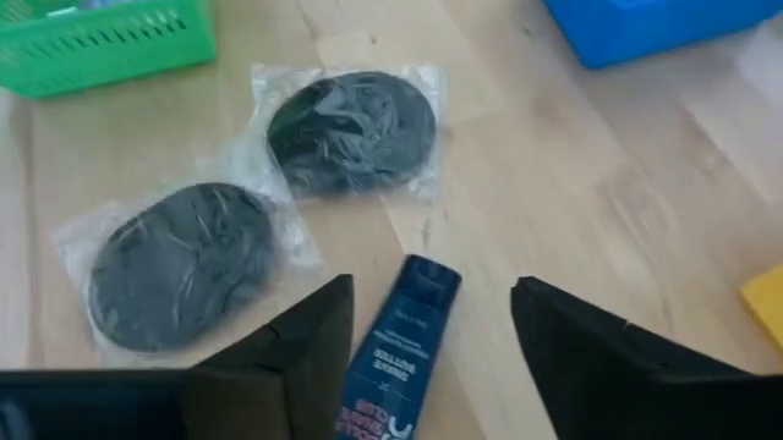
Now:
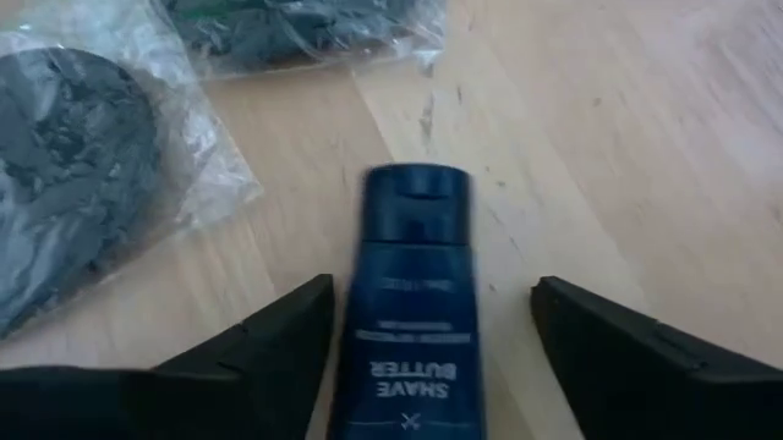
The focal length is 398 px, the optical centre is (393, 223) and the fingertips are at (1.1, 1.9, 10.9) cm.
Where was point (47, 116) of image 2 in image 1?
[214, 222]
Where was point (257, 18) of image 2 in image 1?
[331, 170]
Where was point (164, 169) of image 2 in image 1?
[275, 255]
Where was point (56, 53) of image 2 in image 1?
[219, 186]
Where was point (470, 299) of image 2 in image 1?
[436, 337]
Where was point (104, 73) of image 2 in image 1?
[244, 199]
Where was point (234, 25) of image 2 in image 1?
[317, 173]
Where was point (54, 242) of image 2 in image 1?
[216, 295]
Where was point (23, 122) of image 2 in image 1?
[202, 225]
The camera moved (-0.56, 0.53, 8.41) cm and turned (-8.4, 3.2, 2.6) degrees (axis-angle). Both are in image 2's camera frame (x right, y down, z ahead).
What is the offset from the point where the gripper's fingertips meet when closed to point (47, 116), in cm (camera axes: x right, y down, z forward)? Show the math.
Match in image 1: (214, 222)
Lens distortion: small
Without the rotation = (214, 222) rotated by (8.4, -3.2, -2.6) degrees = (183, 171)
Parallax in x = 183 - 47 = 136 px
Pixels from centre = 183 - 393 = -210 px
Depth = (focal length * move right - pixels from centre * move ahead) / parallax = (398 * (-0.56) - (-210) * 8.41) / 136 = (-222.88 - (-1766.1)) / 136 = 1543.22 / 136 = 11.3 cm
Right of the camera = (x - centre x) * depth / focal length = (47 - 393) * 11.3 / 398 = -9.8 cm
Down from the camera = (y - centre y) * depth / focal length = (116 - 223) * 11.3 / 398 = -3.0 cm
Offset = (right, down, depth) - fingertips = (-9.8, -3.0, 11.3) - (1.1, 1.9, 10.9) = (-10.9, -4.9, 0.4) cm
Between the fingers? no
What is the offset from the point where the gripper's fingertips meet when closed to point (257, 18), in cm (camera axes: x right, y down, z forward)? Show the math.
Match in image 1: (331, 170)
Lens distortion: small
Without the rotation = (331, 170) rotated by (8.4, -3.2, -2.6) degrees = (302, 112)
Parallax in y = 112 - 18 = 94 px
Pixels from centre = 112 - 223 = -111 px
Depth = (focal length * move down - pixels from centre * move ahead) / parallax = (398 * 0.53 - (-111) * 8.41) / 94 = (210.94 - (-933.51)) / 94 = 1144.45 / 94 = 12.2 cm
Right of the camera = (x - centre x) * depth / focal length = (257 - 393) * 12.2 / 398 = -4.2 cm
Down from the camera = (y - centre y) * depth / focal length = (18 - 223) * 12.2 / 398 = -6.3 cm
Offset = (right, down, depth) - fingertips = (-4.2, -6.3, 12.2) - (1.1, 1.9, 10.9) = (-5.3, -8.2, 1.3) cm
Between the fingers? no
